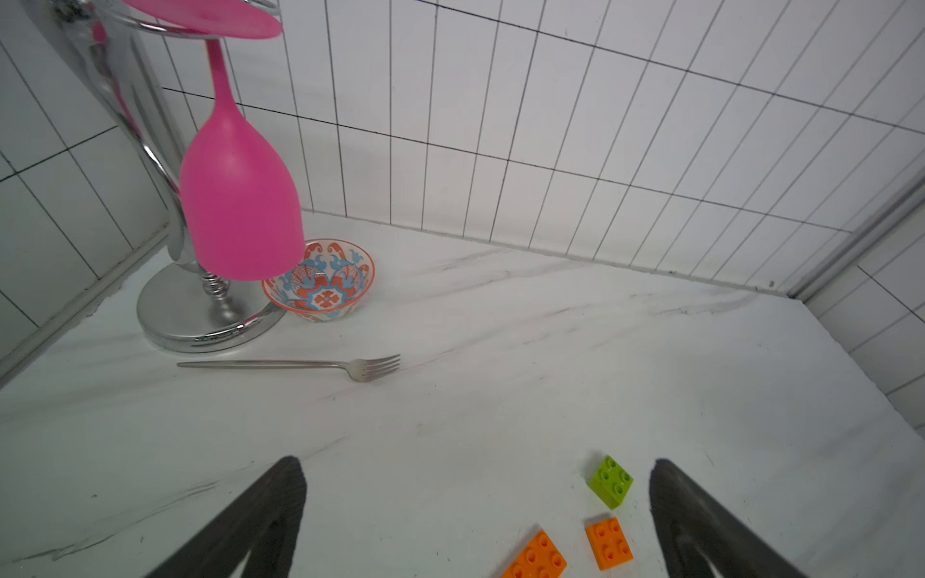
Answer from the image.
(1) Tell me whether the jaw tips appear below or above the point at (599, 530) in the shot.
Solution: The jaw tips appear above the point at (599, 530) in the shot.
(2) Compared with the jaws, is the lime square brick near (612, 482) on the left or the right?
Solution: Right, no doubt.
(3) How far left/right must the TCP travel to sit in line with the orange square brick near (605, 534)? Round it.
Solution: Roughly 11 cm to the right.
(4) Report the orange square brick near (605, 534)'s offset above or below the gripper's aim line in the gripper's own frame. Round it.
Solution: Jog 23 cm down.
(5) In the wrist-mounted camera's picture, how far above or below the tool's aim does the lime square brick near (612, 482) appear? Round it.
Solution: The lime square brick near (612, 482) is 22 cm down.
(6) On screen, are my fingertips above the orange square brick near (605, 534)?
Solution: Yes.
